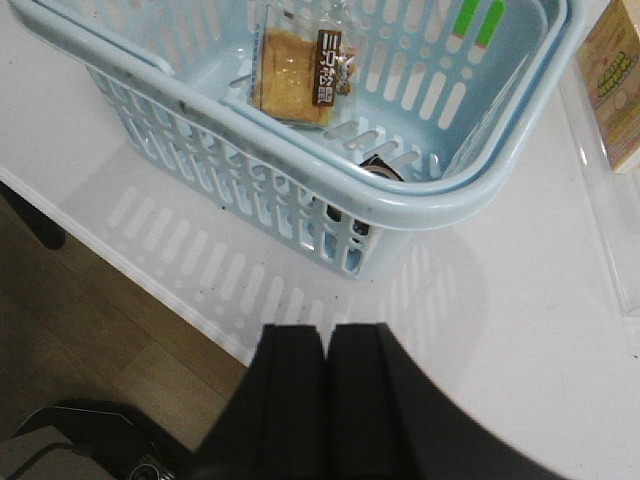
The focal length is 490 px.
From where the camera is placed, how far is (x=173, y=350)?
1.115m

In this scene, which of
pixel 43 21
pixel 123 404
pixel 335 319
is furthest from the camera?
pixel 123 404

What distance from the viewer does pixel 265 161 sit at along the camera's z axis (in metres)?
0.249

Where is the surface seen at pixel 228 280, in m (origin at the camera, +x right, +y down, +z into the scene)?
(-0.072, 0.042, 0.399)

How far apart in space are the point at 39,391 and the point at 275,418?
3.873 ft

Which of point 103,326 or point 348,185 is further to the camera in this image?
point 103,326

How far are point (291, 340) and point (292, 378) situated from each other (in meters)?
0.014

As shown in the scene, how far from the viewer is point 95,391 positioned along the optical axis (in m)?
1.065

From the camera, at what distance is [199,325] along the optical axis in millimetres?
383

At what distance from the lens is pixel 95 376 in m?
1.079

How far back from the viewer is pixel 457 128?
17.07 inches

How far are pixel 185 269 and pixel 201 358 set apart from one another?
771 millimetres

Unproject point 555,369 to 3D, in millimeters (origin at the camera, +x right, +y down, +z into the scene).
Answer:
(185, 109, 385)

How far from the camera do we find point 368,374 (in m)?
0.095

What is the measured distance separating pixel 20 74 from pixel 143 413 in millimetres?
791

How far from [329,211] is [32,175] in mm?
278

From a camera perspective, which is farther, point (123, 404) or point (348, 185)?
point (123, 404)

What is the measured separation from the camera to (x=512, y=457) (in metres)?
0.070

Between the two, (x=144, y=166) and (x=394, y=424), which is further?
(x=144, y=166)

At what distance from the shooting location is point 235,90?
48.4 centimetres

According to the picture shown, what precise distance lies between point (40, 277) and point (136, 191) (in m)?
0.905

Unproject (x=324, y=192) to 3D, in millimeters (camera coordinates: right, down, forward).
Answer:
(4, -17, 239)

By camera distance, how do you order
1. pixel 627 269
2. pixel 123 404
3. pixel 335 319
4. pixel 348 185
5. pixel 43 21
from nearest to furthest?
1. pixel 348 185
2. pixel 43 21
3. pixel 335 319
4. pixel 627 269
5. pixel 123 404
